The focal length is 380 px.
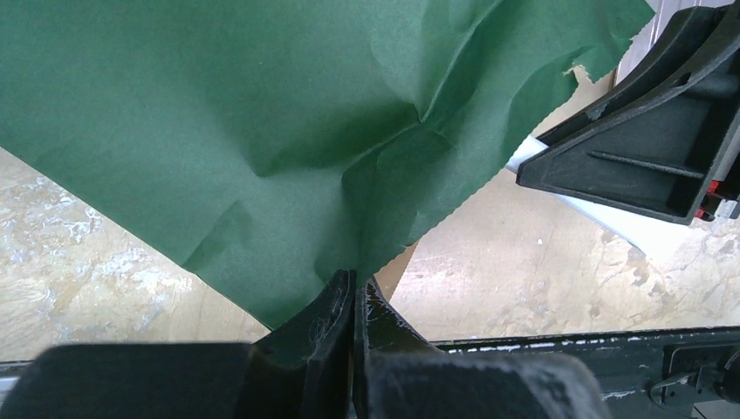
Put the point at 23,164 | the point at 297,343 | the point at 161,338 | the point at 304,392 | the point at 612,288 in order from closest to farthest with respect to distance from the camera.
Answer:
the point at 304,392 → the point at 297,343 → the point at 23,164 → the point at 161,338 → the point at 612,288

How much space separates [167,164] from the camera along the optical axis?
0.190 metres

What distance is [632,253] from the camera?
391 millimetres

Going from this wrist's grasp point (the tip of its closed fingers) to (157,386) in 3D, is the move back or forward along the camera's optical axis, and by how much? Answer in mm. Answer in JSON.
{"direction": "back", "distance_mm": 118}

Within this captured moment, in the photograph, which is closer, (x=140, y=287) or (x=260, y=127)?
(x=260, y=127)

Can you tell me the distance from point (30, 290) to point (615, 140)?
384 mm

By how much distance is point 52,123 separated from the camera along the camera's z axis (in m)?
0.179

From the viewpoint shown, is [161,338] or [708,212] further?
[161,338]

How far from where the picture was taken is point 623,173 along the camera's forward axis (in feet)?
0.623

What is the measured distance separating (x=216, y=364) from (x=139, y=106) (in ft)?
0.639

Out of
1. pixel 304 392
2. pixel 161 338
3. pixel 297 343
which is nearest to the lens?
pixel 304 392

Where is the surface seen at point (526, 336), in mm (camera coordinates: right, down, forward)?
(152, 123, 374)

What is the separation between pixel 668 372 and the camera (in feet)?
1.375

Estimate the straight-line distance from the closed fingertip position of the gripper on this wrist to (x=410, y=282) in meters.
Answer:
0.194

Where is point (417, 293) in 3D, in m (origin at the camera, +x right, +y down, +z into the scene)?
(0.038, 0.072, 0.338)

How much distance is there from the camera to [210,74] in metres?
0.183

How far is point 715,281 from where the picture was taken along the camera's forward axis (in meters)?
0.425

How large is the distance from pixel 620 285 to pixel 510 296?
0.133 meters

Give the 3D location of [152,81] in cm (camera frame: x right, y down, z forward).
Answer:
(-10.9, -6.5, 18.2)

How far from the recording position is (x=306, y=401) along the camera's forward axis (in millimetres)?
49

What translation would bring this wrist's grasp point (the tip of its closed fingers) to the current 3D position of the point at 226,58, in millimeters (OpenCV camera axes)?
(-65, -99, 32)

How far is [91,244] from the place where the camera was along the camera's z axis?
0.884 feet

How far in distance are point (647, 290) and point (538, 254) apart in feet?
0.489

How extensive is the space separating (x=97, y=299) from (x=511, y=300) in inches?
13.80

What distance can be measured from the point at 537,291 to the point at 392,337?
0.333 meters

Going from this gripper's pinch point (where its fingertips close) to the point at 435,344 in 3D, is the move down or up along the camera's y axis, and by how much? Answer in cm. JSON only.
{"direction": "down", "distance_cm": 9.7}

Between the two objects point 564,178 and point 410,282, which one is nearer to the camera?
point 564,178
